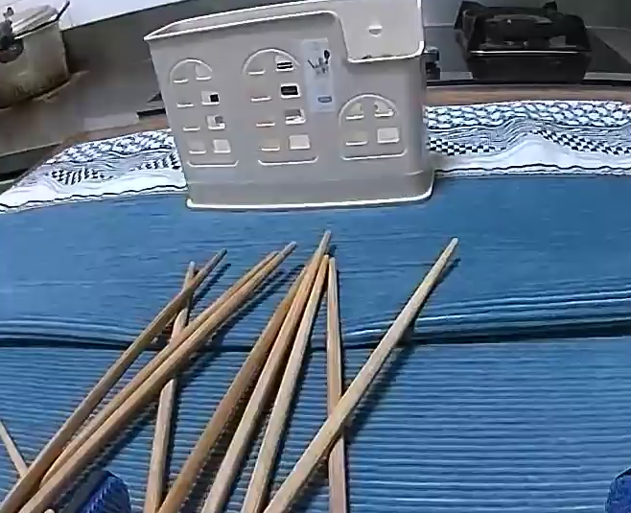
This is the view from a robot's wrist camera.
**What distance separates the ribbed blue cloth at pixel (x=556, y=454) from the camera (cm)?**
22.4 cm

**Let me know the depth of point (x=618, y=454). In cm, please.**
21.6 cm

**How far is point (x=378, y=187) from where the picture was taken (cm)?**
41.6 cm

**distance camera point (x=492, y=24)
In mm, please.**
870 mm

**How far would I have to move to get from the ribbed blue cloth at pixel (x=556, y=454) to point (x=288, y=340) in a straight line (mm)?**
144 mm

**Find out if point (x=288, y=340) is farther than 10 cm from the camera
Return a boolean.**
true

